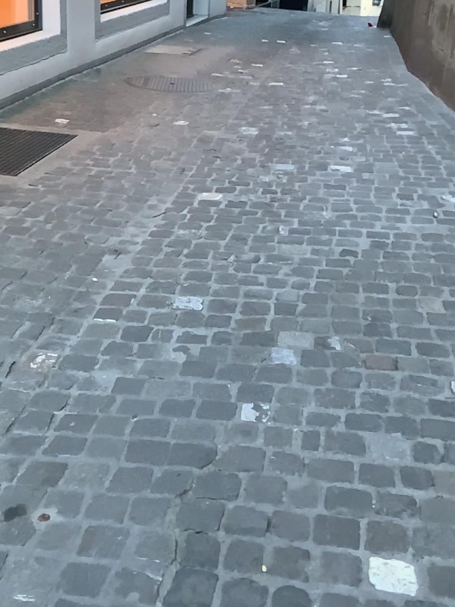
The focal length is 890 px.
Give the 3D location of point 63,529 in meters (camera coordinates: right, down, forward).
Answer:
(-0.35, 0.47, 1.91)

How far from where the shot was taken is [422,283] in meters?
3.12

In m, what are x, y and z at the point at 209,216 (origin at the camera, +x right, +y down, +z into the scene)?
(-0.08, -0.37, 3.77)

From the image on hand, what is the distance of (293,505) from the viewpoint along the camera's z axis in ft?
6.53

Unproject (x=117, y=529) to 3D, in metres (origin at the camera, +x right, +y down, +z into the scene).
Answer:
(-0.23, 0.47, 1.91)

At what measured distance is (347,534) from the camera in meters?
1.90

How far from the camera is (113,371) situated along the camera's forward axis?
8.38 ft

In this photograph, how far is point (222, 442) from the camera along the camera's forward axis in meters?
2.22

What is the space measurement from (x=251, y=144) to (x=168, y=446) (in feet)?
9.75

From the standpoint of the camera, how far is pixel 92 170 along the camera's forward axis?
172 inches

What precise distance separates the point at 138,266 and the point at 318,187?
1.27m

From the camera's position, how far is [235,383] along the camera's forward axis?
2.49m

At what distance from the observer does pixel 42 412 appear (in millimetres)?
2342

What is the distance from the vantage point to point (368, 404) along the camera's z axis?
93.8 inches
